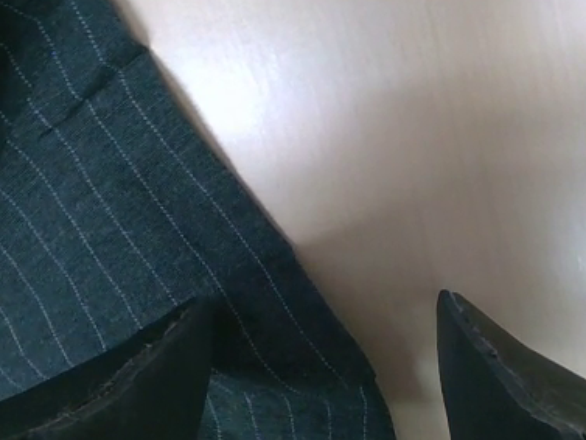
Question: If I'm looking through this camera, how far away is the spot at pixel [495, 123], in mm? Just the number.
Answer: 131

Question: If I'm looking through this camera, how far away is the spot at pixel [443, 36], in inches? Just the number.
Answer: 5.1

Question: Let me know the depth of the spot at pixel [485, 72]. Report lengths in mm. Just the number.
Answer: 129

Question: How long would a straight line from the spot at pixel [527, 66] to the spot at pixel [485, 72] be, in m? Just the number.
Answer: 0.009

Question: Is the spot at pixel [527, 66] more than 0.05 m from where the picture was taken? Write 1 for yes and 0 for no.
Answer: 1

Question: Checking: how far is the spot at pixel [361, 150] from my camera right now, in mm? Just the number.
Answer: 141

